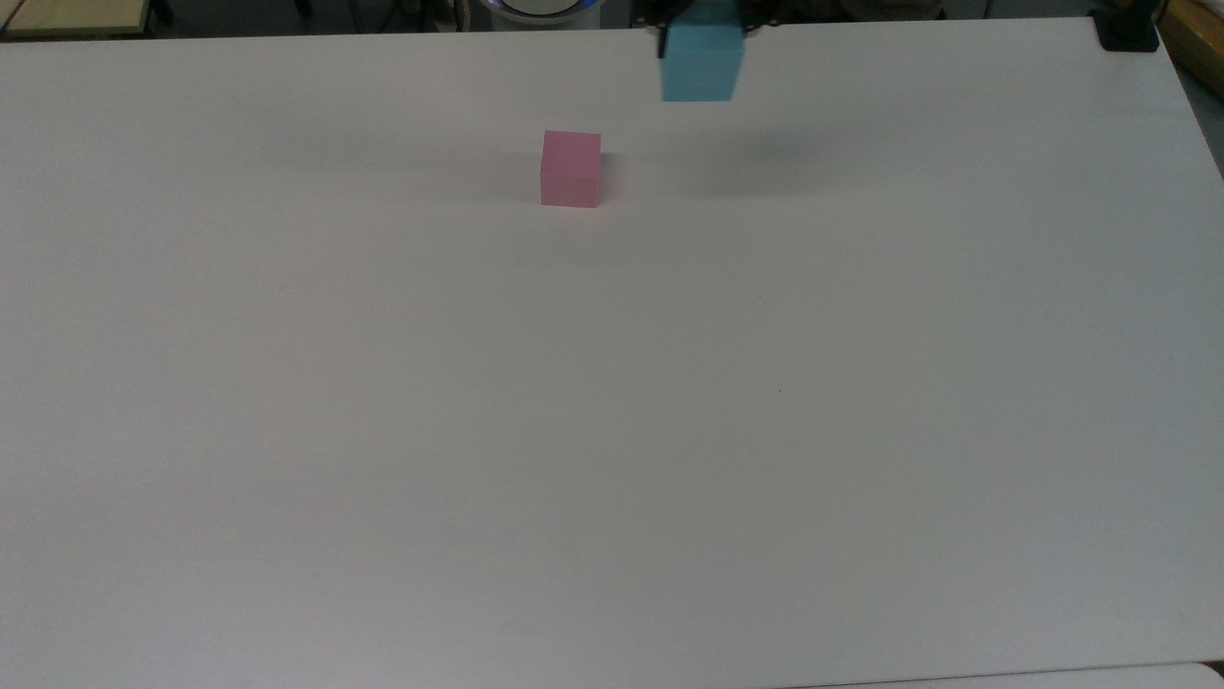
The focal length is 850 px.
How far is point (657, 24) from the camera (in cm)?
69.7
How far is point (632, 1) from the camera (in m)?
0.67
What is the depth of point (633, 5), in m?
0.68
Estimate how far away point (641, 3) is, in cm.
67.4
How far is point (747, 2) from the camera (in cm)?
67.2
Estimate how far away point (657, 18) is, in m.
0.69
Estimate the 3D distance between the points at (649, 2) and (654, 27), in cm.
2.0
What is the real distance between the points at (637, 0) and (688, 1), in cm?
4.0
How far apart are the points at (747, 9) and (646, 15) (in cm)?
8.1
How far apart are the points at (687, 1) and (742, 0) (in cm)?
4.4
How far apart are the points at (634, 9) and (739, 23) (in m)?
0.09
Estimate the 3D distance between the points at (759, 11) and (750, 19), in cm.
1.5
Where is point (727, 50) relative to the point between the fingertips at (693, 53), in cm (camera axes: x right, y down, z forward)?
2.9, -0.2, 0.0
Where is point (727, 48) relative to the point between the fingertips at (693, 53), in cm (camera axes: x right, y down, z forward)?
2.9, -0.4, 0.0
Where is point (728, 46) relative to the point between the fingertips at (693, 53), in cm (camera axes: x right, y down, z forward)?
2.9, -0.4, -0.6
